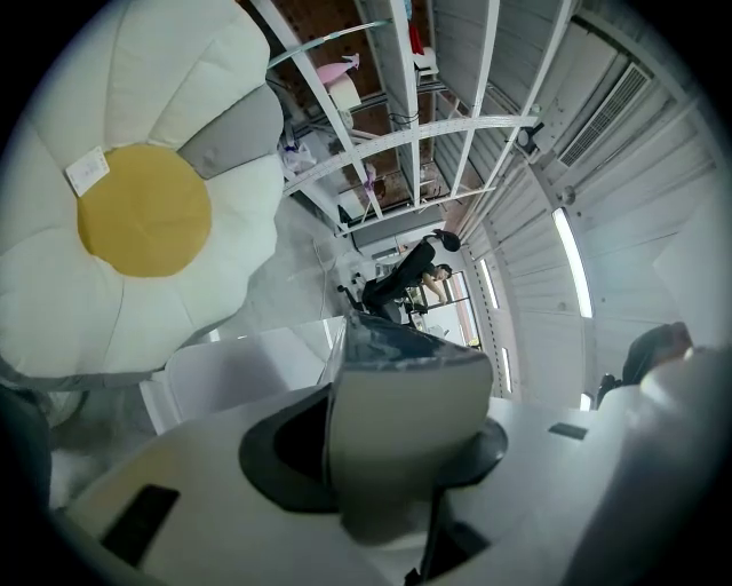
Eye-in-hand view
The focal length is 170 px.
d(pixel (399, 402), pixel (428, 398)) (centimeters): 1.0
depth reading for pixel (428, 398) (centimeters): 5.2
lens-to-pixel (399, 402) distance (centimeters): 5.2
